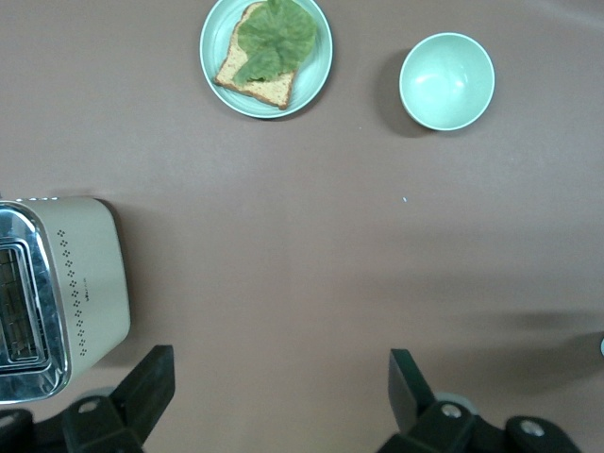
Does the green bowl at column 445, row 81 measure less than 20 cm from side to side?
A: Yes
B: No
A

How far are the toaster at column 67, row 293 and the green bowl at column 445, row 81 from each other?
A: 94.6 cm
B: 61.2 cm
C: 39.5 cm
B

